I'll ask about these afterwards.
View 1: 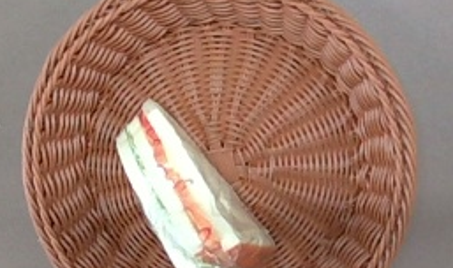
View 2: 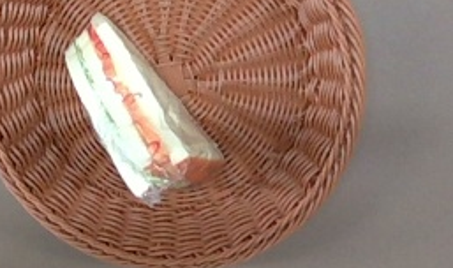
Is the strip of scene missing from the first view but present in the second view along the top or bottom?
bottom
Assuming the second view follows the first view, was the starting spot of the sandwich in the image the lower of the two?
yes
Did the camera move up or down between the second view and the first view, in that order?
up
